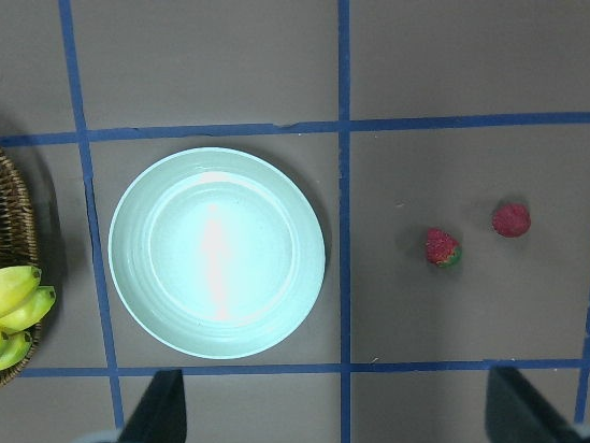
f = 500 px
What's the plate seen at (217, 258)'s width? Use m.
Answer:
about 0.195 meters
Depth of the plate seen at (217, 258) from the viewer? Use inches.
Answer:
about 18.7 inches
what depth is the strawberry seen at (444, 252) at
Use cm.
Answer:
about 44.6 centimeters
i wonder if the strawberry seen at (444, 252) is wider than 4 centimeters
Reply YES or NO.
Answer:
NO
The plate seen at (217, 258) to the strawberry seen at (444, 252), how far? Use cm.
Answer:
about 20.7 centimeters
